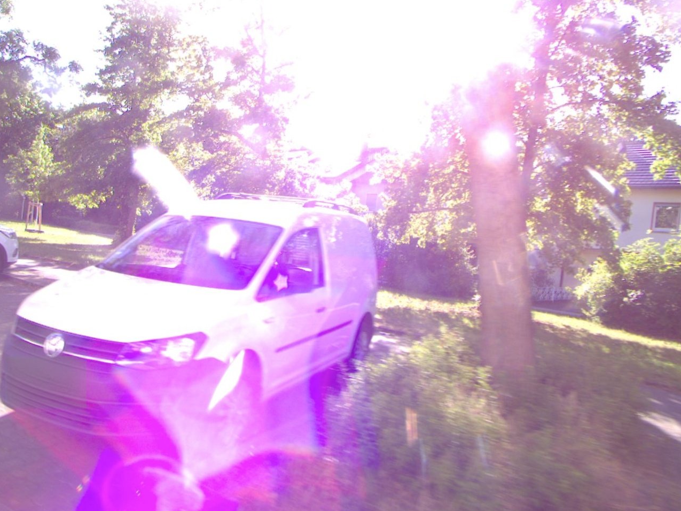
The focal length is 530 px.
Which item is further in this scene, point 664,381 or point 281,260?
point 664,381

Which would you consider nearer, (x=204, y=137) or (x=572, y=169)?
(x=572, y=169)

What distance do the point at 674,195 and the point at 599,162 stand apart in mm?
17191

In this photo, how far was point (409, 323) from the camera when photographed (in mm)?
10254

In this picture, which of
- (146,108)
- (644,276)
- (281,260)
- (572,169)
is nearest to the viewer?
(281,260)

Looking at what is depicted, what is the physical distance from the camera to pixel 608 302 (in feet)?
57.5

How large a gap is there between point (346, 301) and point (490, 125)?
6.88ft

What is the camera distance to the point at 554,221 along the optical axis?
40.8 ft

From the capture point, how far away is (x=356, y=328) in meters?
5.76

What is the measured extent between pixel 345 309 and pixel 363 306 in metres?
0.58

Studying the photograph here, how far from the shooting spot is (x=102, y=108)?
80.2 feet

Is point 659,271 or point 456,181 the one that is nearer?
point 456,181

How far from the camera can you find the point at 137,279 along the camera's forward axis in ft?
12.5

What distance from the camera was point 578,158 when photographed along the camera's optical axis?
1281 cm

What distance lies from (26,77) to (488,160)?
521 inches

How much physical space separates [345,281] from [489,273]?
1449 mm

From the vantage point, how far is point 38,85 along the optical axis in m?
14.5

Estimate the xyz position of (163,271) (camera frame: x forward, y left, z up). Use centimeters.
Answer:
(389, 135, -12)

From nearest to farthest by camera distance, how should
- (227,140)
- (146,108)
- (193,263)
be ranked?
(193,263)
(227,140)
(146,108)

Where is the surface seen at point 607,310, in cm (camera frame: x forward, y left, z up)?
(1737, -819, -162)

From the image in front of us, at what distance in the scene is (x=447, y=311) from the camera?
14.7 meters

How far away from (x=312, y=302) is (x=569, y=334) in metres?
10.0

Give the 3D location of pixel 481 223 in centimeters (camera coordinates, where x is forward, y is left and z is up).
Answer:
(452, -115, 25)
